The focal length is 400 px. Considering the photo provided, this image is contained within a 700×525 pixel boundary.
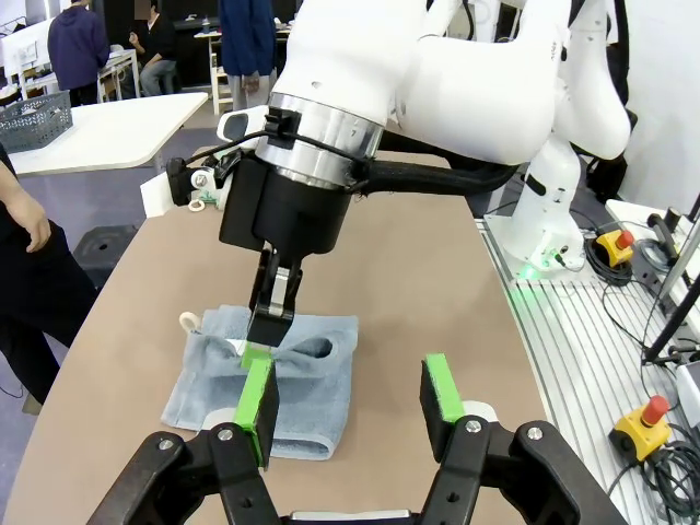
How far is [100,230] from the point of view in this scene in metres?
1.401

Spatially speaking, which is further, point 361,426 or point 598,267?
point 598,267

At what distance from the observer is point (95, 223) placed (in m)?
2.153

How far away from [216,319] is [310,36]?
1.203 ft

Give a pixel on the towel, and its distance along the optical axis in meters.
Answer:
(312,409), 0.405 meters

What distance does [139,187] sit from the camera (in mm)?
2479

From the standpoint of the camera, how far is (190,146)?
3.023 meters

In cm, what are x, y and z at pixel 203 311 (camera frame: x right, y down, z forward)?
(-18.8, 5.4, 50.0)

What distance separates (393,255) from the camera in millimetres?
610

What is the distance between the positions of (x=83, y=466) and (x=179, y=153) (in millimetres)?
3016

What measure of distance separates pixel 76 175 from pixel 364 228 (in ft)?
9.967

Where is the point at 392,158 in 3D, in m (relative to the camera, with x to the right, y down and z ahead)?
(0.104, -0.259, 0.886)

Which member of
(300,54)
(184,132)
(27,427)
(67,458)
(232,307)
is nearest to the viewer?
(300,54)

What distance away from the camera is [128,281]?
0.534 m

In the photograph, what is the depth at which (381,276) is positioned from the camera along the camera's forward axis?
57.3cm

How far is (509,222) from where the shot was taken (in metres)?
0.873

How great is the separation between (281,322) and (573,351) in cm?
61.6

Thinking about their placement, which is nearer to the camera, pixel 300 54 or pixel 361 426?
pixel 300 54
